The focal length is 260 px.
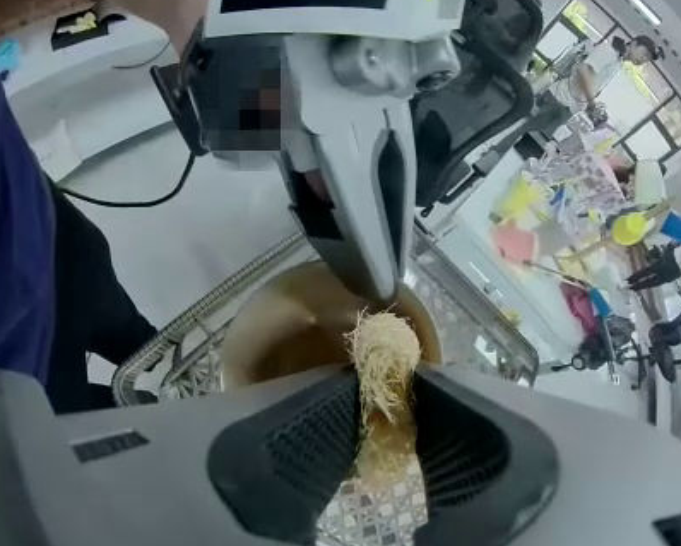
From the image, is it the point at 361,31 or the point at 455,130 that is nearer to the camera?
the point at 361,31

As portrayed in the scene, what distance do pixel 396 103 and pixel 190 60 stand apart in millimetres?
97

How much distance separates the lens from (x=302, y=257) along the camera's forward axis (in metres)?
0.47

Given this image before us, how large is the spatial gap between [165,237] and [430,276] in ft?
3.59

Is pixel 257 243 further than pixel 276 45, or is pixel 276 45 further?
pixel 257 243

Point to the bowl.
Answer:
(272,327)

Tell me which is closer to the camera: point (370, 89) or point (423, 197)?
point (370, 89)

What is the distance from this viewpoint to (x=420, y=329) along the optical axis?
141mm

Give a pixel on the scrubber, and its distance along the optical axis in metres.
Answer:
(385,353), 0.080 metres

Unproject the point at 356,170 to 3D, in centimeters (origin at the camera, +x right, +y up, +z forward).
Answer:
(0.6, 4.3, 10.4)

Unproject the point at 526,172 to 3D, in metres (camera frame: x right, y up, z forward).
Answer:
(0.399, 0.213, 0.442)

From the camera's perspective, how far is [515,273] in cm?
45.3

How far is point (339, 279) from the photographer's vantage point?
14.5 cm

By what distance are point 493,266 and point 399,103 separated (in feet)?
1.52

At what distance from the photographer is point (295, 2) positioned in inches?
2.00

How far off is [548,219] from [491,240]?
186 millimetres

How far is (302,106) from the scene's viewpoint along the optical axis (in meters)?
0.07

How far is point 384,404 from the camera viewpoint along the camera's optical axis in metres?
0.08

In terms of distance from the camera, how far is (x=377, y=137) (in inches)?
4.31
